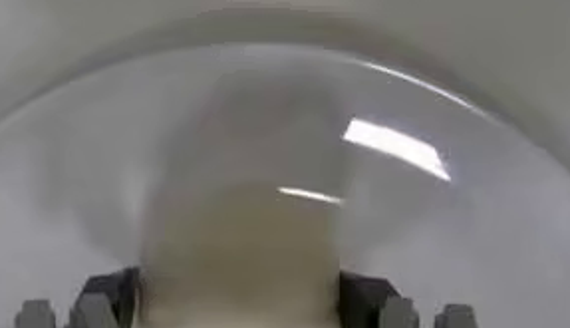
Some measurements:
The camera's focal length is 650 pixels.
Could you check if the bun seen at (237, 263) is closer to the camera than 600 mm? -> yes
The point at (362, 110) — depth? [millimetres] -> 245
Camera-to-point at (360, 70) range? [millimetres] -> 240
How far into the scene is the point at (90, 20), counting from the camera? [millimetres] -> 249
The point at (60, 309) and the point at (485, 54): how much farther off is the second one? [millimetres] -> 45
